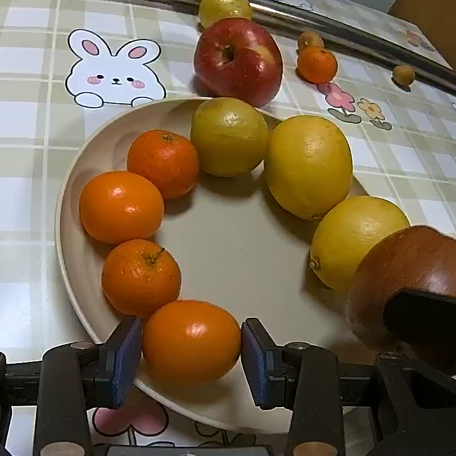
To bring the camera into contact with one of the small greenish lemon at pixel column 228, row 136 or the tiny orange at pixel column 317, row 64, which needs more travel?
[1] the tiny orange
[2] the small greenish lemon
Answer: 1
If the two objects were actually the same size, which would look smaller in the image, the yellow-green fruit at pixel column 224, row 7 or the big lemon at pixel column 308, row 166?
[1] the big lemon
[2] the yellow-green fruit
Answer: 2
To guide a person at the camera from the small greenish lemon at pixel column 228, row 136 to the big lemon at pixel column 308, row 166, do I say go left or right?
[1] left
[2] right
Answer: 2
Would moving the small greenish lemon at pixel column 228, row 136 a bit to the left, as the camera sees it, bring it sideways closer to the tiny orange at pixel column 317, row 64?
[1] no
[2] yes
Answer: 1
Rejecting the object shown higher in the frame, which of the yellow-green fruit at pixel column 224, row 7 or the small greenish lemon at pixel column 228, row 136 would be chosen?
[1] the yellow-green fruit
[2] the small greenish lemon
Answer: 2
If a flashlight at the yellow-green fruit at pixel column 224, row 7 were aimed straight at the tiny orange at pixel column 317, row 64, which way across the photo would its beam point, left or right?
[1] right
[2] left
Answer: 1
